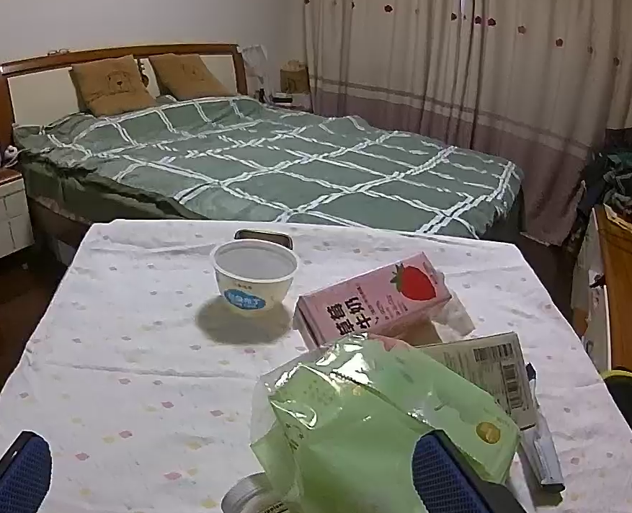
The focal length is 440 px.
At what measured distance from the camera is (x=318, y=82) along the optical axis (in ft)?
11.582

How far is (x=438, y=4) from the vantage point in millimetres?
2854

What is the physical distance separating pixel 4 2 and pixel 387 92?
268.6 cm

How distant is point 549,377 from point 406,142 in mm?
2063

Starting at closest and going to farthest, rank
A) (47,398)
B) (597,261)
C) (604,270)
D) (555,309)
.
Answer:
(47,398), (555,309), (604,270), (597,261)

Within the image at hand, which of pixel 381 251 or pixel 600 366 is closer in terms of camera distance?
pixel 381 251

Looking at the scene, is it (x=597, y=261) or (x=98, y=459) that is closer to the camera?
(x=98, y=459)

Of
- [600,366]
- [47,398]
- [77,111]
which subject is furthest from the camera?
[77,111]

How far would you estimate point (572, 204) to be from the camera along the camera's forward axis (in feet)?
9.089

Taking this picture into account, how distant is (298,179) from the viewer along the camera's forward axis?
1.527 metres

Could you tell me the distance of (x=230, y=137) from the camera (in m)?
2.072

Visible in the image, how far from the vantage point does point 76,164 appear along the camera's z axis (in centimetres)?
157.4

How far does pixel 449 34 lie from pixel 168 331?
3253 mm

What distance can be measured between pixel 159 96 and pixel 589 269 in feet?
8.259

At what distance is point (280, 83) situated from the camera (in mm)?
3711

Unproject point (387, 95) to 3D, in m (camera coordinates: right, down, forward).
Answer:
(0.596, -1.261, 3.304)

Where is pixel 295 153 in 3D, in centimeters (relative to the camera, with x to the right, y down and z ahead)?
(-7.5, -44.0, 187.0)

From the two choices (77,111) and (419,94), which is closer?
(77,111)

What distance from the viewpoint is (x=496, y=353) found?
0.305m

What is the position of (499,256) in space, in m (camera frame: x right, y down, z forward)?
(0.283, -0.007, 0.638)

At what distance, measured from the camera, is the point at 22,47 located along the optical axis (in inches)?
70.75

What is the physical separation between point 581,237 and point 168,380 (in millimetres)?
2852

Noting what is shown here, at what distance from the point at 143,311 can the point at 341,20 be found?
11.442ft
